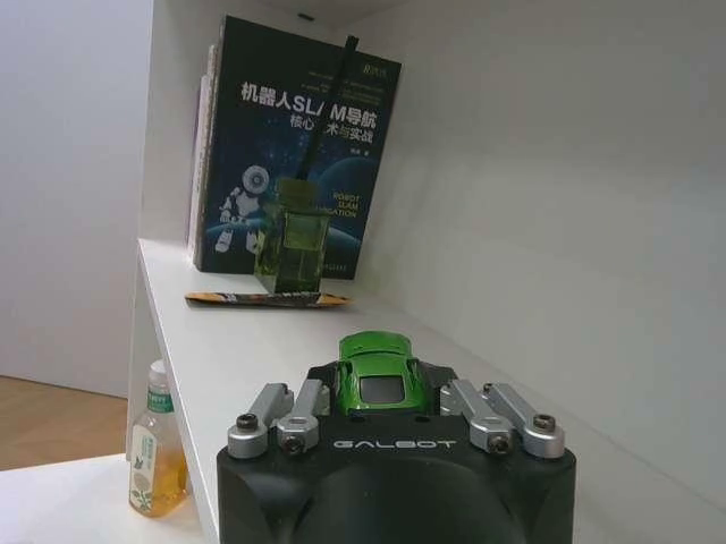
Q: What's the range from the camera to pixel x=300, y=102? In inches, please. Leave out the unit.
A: 18.5
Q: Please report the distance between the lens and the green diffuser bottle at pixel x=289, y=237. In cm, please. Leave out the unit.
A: 42.3
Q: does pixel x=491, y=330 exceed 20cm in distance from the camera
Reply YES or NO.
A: YES
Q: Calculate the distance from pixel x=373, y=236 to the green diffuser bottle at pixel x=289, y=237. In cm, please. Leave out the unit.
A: 13.4
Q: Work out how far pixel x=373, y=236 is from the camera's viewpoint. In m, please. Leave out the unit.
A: 0.528
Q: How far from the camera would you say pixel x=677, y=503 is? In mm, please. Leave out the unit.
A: 225
